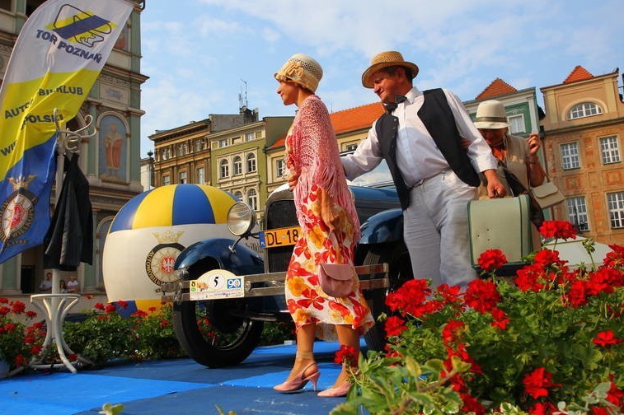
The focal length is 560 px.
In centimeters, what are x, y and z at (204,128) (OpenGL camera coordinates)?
(-997, 727, -5203)

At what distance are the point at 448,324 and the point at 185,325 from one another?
3.34m

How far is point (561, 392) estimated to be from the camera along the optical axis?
1.86 m

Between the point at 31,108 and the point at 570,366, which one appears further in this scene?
the point at 31,108

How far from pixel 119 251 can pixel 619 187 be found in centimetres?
3131

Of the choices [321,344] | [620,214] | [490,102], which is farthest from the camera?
[620,214]

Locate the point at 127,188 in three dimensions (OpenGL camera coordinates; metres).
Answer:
(-9.03, 0.91, -27.58)

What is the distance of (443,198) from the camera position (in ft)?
10.8

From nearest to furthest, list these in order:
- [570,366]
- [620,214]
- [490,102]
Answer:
[570,366]
[490,102]
[620,214]

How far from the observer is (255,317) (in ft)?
15.5

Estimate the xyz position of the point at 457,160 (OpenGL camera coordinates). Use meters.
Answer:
(0.84, 0.27, -3.26)

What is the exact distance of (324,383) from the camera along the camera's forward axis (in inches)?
139

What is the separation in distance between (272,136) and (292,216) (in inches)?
1703

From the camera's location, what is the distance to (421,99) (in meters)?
3.51

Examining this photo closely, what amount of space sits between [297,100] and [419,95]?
789mm

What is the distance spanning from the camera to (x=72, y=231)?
18.7ft

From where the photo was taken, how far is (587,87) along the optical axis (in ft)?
111

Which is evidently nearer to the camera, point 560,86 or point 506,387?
point 506,387

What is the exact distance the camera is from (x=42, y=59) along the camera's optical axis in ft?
20.9

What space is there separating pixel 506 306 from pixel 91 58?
6064mm

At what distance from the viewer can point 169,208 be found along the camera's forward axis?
8.97 m

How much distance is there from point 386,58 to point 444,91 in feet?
1.37

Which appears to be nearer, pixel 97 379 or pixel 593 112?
pixel 97 379
